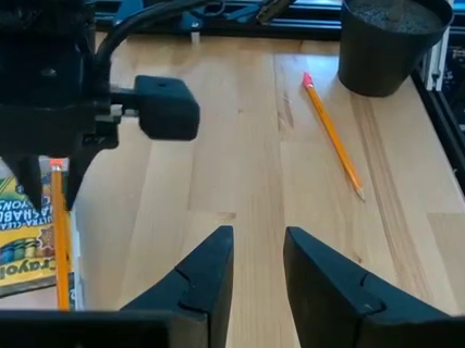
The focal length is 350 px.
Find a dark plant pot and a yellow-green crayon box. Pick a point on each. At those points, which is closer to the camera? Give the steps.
Dark plant pot: pixel (382, 51), depth ~ 38.5 cm
Yellow-green crayon box: pixel (14, 247), depth ~ 26.8 cm
Depths: 26.8 < 38.5
Answer: yellow-green crayon box
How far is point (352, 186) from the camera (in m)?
0.363
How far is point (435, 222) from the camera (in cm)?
34.0
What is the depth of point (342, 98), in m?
0.445
